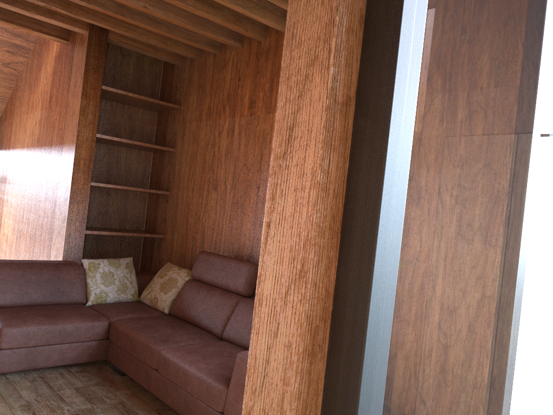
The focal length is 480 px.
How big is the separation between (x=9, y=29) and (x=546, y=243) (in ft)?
17.1

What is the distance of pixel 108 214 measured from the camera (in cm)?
425

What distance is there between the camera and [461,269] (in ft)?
1.81

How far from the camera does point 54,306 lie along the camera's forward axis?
3135mm

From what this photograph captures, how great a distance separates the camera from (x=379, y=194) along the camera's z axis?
61 cm

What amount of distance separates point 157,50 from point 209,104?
0.70 metres

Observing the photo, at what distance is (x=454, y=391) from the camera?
545 mm

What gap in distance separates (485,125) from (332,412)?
1.34ft

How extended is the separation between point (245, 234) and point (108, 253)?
5.26 ft

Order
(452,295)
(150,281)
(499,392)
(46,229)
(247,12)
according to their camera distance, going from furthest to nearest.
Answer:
(46,229) → (150,281) → (247,12) → (452,295) → (499,392)

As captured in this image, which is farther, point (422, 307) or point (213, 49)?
point (213, 49)

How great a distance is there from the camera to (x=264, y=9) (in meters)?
3.02

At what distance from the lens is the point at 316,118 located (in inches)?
24.7

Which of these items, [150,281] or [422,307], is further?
[150,281]

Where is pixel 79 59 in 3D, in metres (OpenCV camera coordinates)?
(-1.60, -1.17, 3.73)

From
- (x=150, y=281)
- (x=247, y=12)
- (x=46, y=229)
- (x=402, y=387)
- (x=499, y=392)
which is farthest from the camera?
(x=46, y=229)

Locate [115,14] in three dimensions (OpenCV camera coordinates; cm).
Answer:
(-114, -132, 324)

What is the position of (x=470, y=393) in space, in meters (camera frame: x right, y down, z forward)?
(0.21, 0.20, 0.53)

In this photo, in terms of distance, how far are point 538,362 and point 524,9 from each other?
1.23 ft

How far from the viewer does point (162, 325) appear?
2.96 metres

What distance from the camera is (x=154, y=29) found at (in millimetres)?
3432

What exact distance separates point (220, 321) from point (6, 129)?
12.7 ft

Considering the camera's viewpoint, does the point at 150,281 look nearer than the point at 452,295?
No
